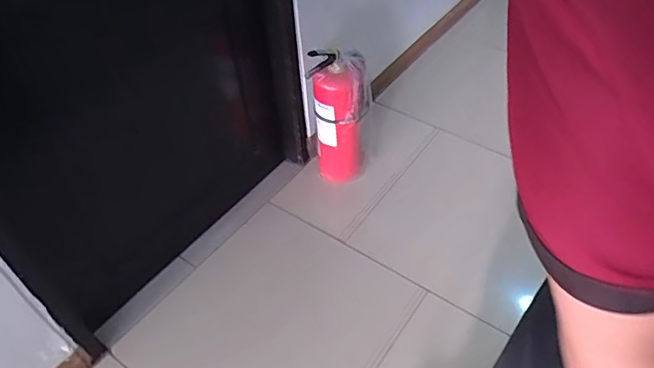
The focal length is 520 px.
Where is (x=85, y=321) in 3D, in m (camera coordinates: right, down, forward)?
(-0.627, 0.358, 1.399)

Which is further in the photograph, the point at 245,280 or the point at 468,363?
the point at 245,280

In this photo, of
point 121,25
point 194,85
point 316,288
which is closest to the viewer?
point 121,25

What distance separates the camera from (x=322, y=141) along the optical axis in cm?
154.7

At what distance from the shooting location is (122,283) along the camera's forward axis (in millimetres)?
1455

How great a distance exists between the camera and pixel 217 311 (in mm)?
1471

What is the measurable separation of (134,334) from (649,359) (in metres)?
1.278

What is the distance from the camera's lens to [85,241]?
4.490ft

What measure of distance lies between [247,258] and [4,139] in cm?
68.6

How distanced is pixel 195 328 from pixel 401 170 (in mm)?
783

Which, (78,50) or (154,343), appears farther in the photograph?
(154,343)

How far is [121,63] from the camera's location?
3.985ft

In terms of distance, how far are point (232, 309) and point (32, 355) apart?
19.30 inches

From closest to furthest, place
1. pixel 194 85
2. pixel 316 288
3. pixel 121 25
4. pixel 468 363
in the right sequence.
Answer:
pixel 121 25 → pixel 468 363 → pixel 194 85 → pixel 316 288

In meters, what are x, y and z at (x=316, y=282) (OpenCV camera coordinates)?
(-0.031, 0.292, 1.556)

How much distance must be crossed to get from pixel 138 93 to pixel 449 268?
3.362ft

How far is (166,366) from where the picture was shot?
136.9 cm

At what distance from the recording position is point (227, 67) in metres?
1.440

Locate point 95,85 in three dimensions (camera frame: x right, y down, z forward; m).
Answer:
(-0.539, -0.230, 1.236)

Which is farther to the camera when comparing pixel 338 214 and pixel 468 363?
pixel 338 214

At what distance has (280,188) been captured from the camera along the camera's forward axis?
1.675 metres

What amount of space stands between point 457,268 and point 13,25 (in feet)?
4.232

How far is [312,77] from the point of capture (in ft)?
4.625
